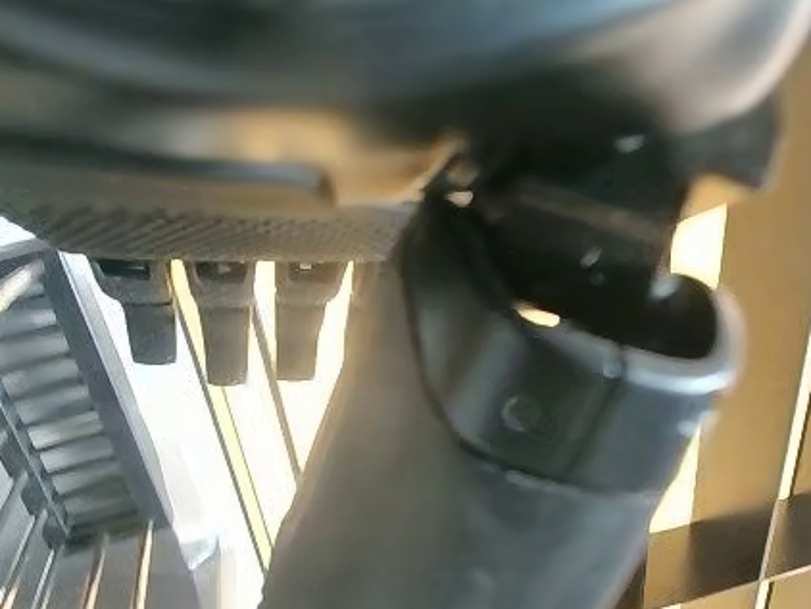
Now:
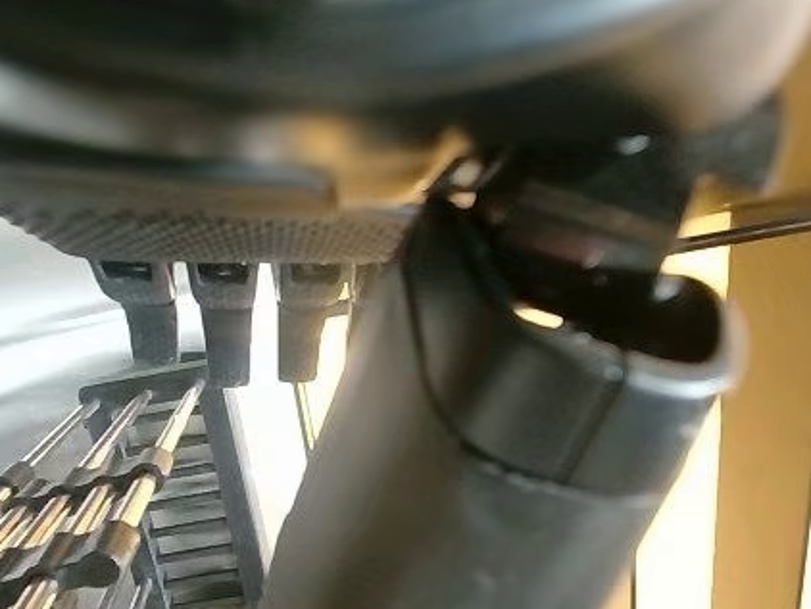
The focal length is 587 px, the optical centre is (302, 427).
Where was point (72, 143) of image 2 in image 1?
on the gripper
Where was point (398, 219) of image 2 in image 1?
on the gripper
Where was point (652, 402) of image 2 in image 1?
on the gripper
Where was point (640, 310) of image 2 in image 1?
on the gripper
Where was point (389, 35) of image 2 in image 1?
on the gripper
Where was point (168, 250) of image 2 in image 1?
on the gripper
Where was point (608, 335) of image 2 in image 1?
on the gripper
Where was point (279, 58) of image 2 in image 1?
on the gripper
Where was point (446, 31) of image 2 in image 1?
on the gripper
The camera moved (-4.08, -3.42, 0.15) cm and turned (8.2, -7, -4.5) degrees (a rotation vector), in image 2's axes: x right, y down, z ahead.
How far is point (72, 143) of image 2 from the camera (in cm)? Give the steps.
In image 1: it moves with the camera, so can't triangulate
Depth: about 5.1 cm
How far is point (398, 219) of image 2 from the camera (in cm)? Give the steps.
In image 1: it moves with the camera, so can't triangulate
Depth: about 6.4 cm
